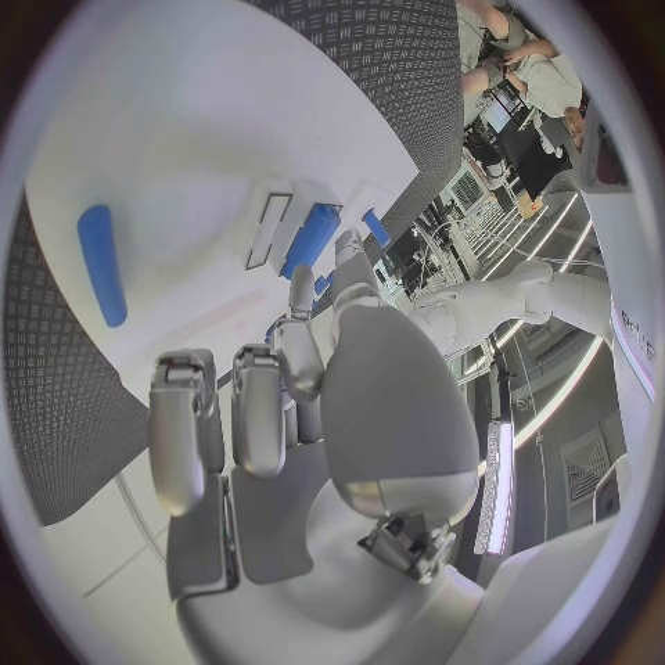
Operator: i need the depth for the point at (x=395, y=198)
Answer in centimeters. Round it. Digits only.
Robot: 27
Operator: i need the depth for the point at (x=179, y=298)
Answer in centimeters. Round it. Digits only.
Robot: 11
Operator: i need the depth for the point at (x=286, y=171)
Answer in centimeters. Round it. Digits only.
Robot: 10
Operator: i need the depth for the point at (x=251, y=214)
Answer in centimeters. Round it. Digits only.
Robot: 11
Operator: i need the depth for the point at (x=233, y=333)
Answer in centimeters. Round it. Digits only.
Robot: 23
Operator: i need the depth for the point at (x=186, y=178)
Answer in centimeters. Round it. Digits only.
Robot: 6
